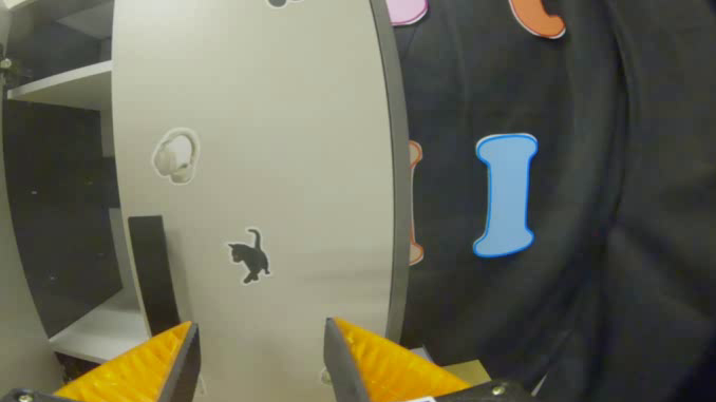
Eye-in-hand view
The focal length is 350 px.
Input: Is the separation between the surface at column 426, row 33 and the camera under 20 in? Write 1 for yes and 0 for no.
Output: 0
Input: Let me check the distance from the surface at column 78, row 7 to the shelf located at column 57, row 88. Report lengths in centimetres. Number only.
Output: 16
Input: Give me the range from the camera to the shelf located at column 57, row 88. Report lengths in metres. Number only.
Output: 0.29
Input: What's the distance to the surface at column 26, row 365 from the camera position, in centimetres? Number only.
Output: 24
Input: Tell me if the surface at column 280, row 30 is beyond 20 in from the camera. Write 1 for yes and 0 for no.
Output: 0
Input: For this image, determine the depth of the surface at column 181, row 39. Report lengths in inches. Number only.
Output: 10
